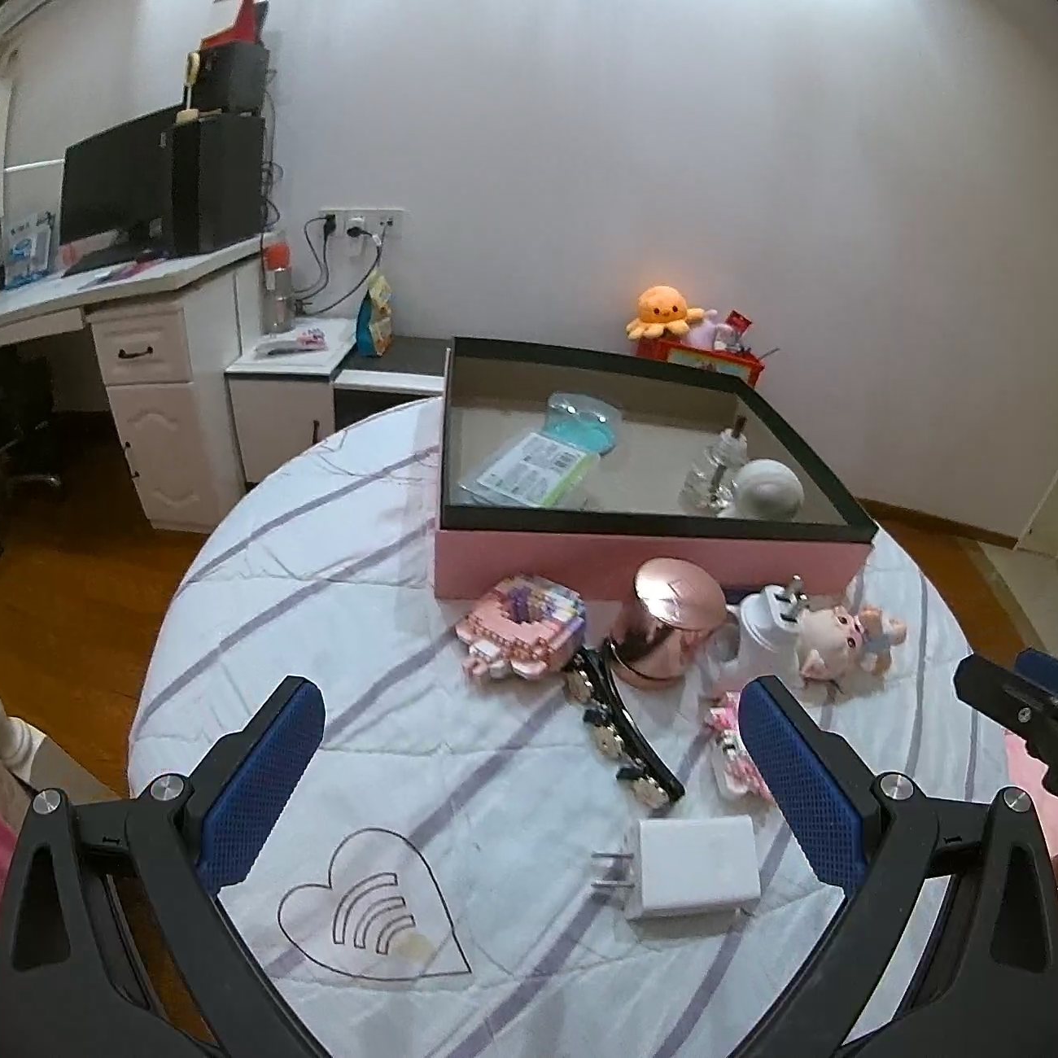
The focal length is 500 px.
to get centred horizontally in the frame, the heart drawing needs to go right.
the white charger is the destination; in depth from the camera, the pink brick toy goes closer
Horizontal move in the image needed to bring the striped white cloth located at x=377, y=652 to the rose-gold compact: right.
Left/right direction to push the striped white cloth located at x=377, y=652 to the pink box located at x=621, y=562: right.
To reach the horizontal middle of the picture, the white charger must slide left.
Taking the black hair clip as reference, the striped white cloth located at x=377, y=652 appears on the left side in the photo.
